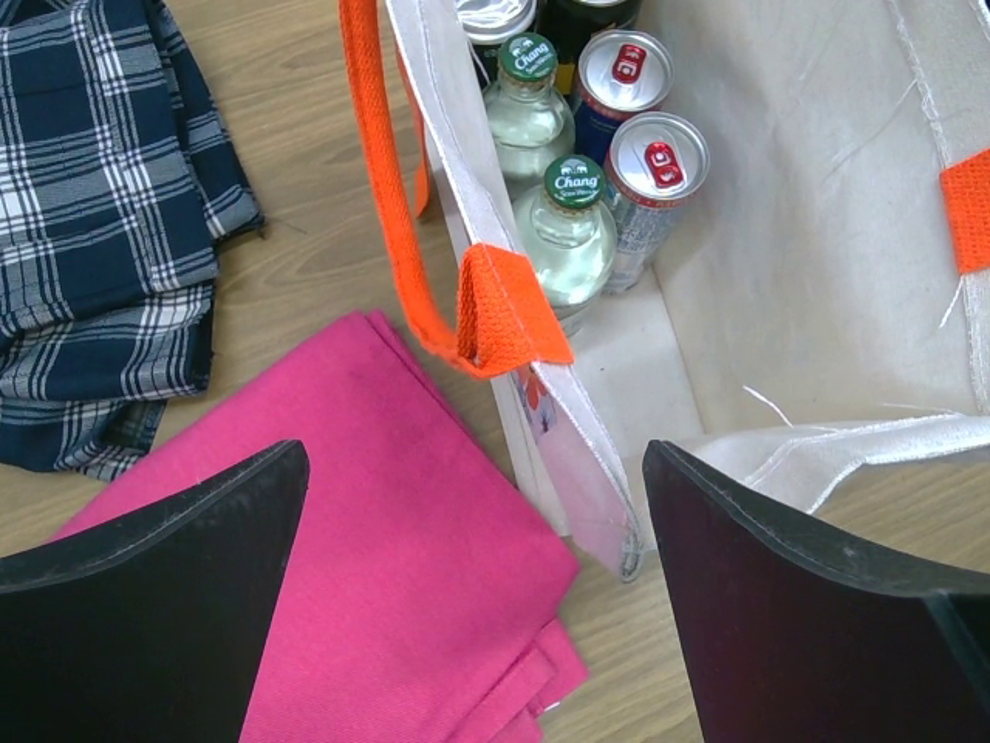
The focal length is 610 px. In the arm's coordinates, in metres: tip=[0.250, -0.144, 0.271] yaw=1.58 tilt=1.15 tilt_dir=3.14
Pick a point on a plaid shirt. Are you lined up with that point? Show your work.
Plaid shirt: at (93, 232)
Going straight down, the gripper lands at: (476, 512)
Error right in the image ≈ -0.250 m
Error up in the image ≈ 0.175 m
Image right, in the arm's axes = (cos(yaw), sin(yaw)) = (cos(1.58), sin(1.58)) = (-0.009, 1.000)
Image up, in the arm's axes = (-sin(yaw), cos(yaw)) = (-1.000, -0.009)
Move = error right * image right + error up * image up = -0.250 * (-0.009, 1.000) + 0.175 * (-1.000, -0.009) = (-0.173, -0.252) m
Goal = tip + move = (0.250, -0.144) + (-0.173, -0.252) = (0.077, -0.396) m
Distance to move = sqrt((-0.173)^2 + (-0.252)^2) = 0.306 m
Lined up (within 0.02 m)? 0.306 >= 0.02, so no
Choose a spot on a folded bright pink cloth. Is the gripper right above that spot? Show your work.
Folded bright pink cloth: at (402, 540)
Going straight down, the gripper lands at: (476, 512)
Error right in the image ≈ -0.044 m
Error up in the image ≈ -0.017 m
Image right, in the arm's axes = (cos(yaw), sin(yaw)) = (cos(1.58), sin(1.58)) = (-0.009, 1.000)
Image up, in the arm's axes = (-sin(yaw), cos(yaw)) = (-1.000, -0.009)
Move = error right * image right + error up * image up = -0.044 * (-0.009, 1.000) + (-0.017) * (-1.000, -0.009) = (0.017, -0.044) m
Goal = tip + move = (0.250, -0.144) + (0.017, -0.044) = (0.267, -0.188) m
Distance to move = sqrt(0.017^2 + (-0.044)^2) = 0.047 m
Lined up (within 0.02 m)? 0.047 >= 0.02, so no
